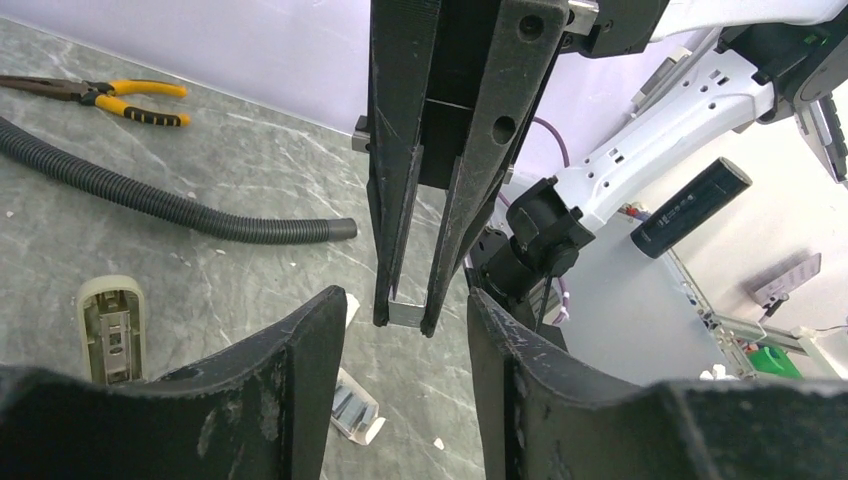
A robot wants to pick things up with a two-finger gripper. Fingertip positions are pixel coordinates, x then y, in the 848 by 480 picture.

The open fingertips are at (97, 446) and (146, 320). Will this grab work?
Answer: No

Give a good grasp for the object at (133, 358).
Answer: [[52, 337], [165, 318]]

